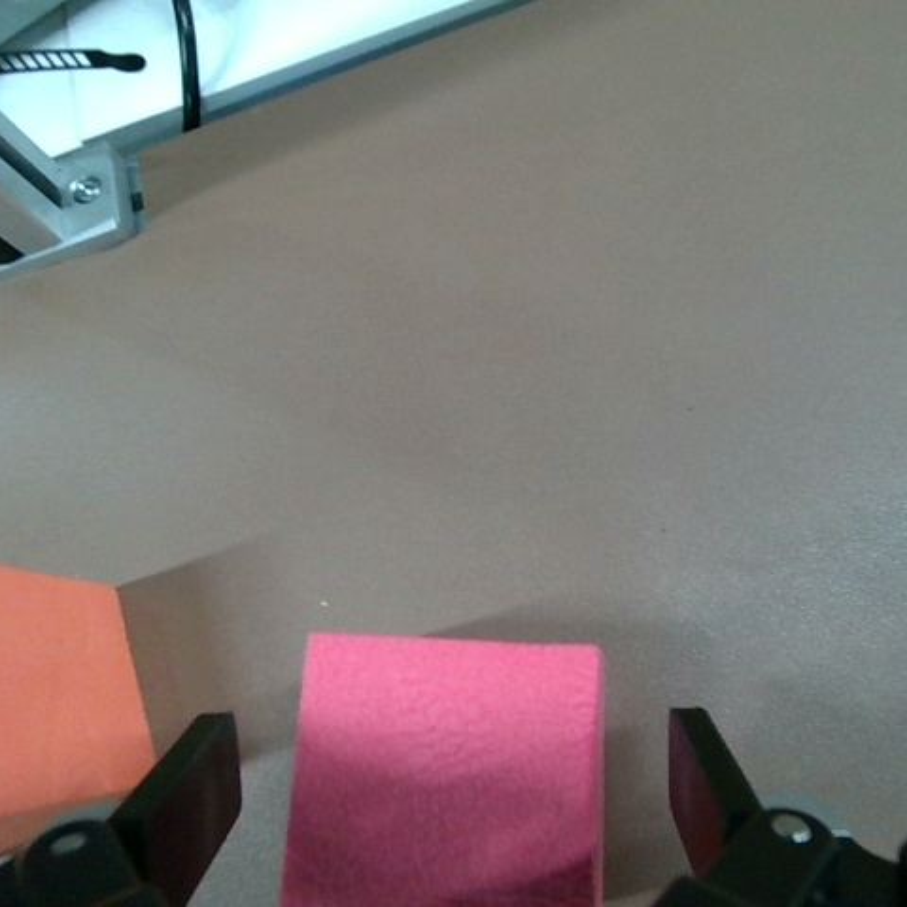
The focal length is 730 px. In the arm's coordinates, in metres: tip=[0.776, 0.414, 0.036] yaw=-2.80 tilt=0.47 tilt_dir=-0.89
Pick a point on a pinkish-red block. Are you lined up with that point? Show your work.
Pinkish-red block: at (463, 718)
Spot straight below the gripper: (455, 722)
Error right in the picture ≈ 0.007 m
Error up in the picture ≈ 0.001 m
Picture right, in the arm's axes = (cos(yaw), sin(yaw)) = (cos(-2.80), sin(-2.80)) = (-0.942, -0.335)
Picture up, in the arm's axes = (-sin(yaw), cos(yaw)) = (0.335, -0.942)
Move = error right × picture right + error up × picture up = 0.007 × (-0.942, -0.335) + 0.001 × (0.335, -0.942) = (-0.006, -0.003) m
Target = tip + move = (0.776, 0.414) + (-0.006, -0.003) = (0.770, 0.411) m
Length of the move = √((-0.006)² + (-0.003)²) = 0.007 m
Lined up (within 0.02 m)? 0.007 < 0.02, so yes
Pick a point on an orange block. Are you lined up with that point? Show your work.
Orange block: at (8, 701)
Spot straight below the gripper: (455, 722)
Error right in the picture ≈ -0.107 m
Error up in the picture ≈ 0.005 m
Picture right, in the arm's axes = (cos(yaw), sin(yaw)) = (cos(-2.80), sin(-2.80)) = (-0.942, -0.335)
Picture up, in the arm's axes = (-sin(yaw), cos(yaw)) = (0.335, -0.942)
Move = error right × picture right + error up × picture up = -0.107 × (-0.942, -0.335) + 0.005 × (0.335, -0.942) = (0.102, 0.031) m
Target = tip + move = (0.776, 0.414) + (0.102, 0.031) = (0.878, 0.445) m
Length of the move = √(0.102² + 0.031²) = 0.107 m
Lined up (within 0.02 m)? 0.107 ≥ 0.02, so no
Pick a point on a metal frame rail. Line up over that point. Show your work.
Metal frame rail: at (27, 180)
Spot straight below the gripper: (455, 722)
Error right in the picture ≈ -0.155 m
Error up in the picture ≈ 0.178 m
Picture right, in the arm's axes = (cos(yaw), sin(yaw)) = (cos(-2.80), sin(-2.80)) = (-0.942, -0.335)
Picture up, in the arm's axes = (-sin(yaw), cos(yaw)) = (0.335, -0.942)
Move = error right × picture right + error up × picture up = -0.155 × (-0.942, -0.335) + 0.178 × (0.335, -0.942) = (0.206, -0.116) m
Target = tip + move = (0.776, 0.414) + (0.206, -0.116) = (0.982, 0.298) m
Length of the move = √(0.206² + (-0.116)²) = 0.236 m
Already lined up (within 0.02 m)? 0.236 ≥ 0.02, so no
